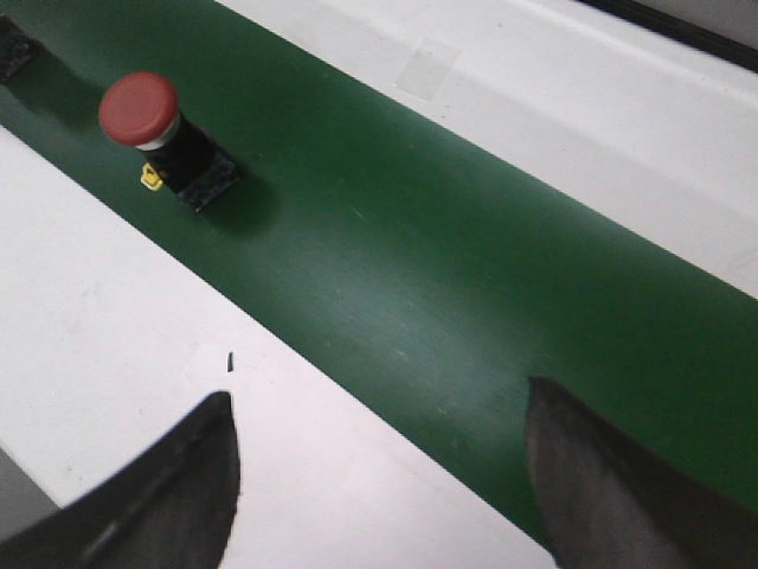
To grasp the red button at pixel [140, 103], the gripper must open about 38mm.
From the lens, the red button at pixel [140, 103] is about 272mm away.
